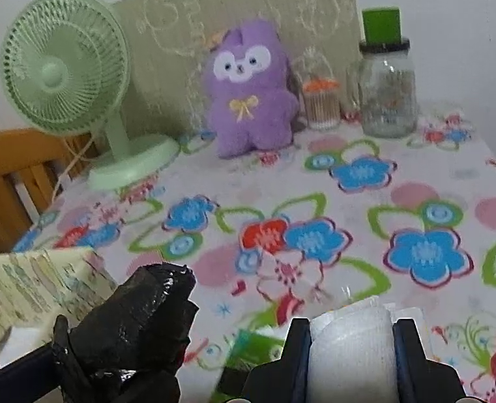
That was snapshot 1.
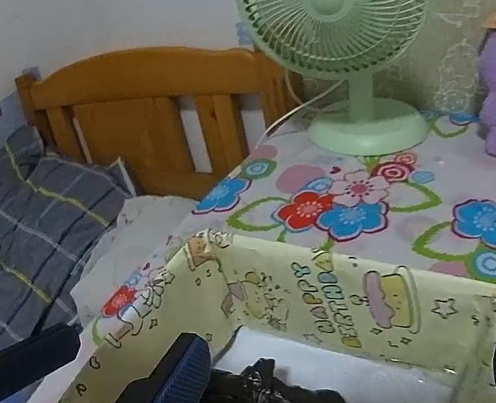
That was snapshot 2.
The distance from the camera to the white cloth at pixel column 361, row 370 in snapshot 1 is 9 centimeters.
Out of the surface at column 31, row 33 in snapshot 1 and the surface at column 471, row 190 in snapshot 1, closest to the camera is the surface at column 471, row 190 in snapshot 1.
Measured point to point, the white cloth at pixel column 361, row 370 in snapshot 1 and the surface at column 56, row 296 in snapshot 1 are 31 centimeters apart.
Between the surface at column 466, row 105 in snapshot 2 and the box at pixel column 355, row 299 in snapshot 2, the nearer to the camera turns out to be the box at pixel column 355, row 299 in snapshot 2.
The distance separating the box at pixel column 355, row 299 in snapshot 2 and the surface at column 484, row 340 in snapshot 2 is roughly 8 centimeters.
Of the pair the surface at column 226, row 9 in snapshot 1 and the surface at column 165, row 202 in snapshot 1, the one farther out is the surface at column 226, row 9 in snapshot 1.
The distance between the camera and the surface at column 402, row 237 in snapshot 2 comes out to 36 centimeters.
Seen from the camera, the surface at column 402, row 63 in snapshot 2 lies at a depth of 58 centimeters.
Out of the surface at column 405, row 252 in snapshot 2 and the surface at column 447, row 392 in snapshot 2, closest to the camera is the surface at column 447, row 392 in snapshot 2.
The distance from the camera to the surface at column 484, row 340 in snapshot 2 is 17 centimeters.
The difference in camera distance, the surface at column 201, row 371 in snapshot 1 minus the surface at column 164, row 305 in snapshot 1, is 15 centimeters.
